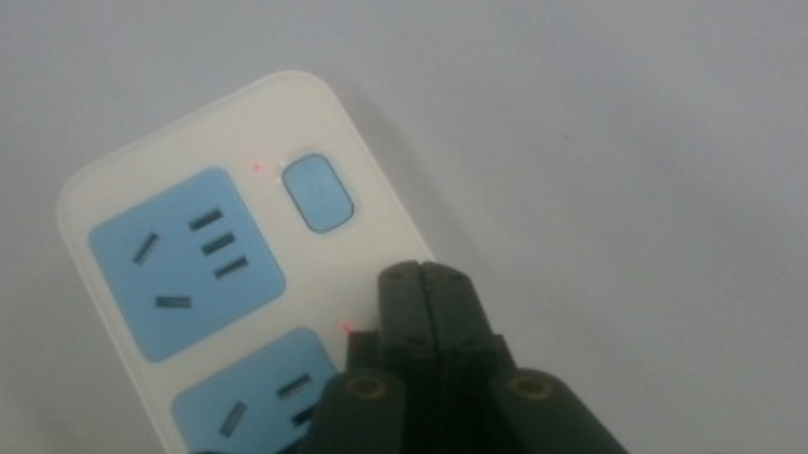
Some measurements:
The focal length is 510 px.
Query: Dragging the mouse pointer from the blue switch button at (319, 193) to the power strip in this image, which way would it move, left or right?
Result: left
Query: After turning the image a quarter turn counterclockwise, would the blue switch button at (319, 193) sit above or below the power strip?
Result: above
